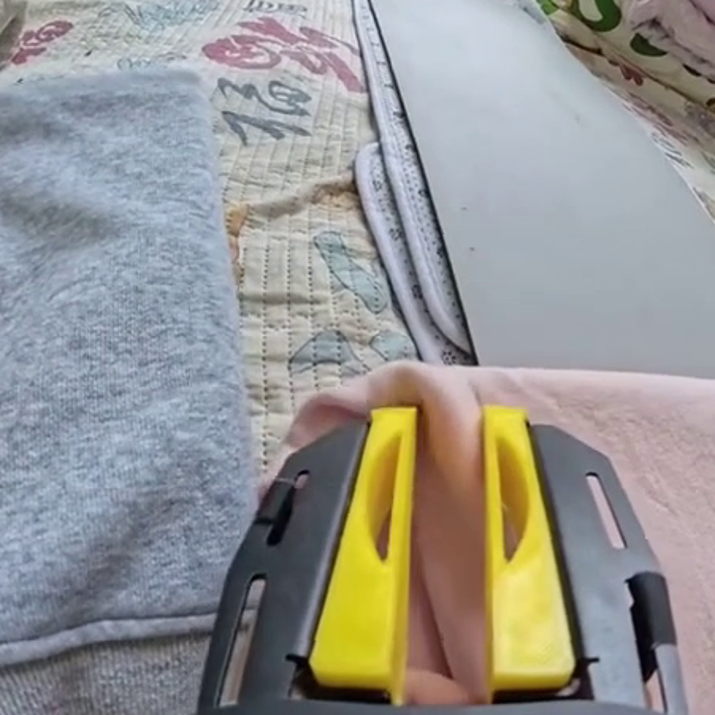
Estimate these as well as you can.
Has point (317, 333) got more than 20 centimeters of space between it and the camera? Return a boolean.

True

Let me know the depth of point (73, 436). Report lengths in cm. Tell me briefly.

Seen from the camera, point (73, 436) lies at a depth of 16.4 centimeters.

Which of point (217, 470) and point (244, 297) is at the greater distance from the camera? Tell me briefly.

Depth comparison of point (217, 470) and point (244, 297): the farther is point (244, 297).

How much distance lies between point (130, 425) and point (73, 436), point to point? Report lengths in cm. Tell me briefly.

The distance from point (130, 425) to point (73, 436) is 2.5 centimeters.

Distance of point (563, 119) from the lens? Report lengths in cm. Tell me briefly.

In this image, the depth of point (563, 119) is roughly 66.5 centimeters.

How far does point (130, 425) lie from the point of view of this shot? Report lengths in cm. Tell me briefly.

Point (130, 425) sits 17.8 centimeters from the camera.

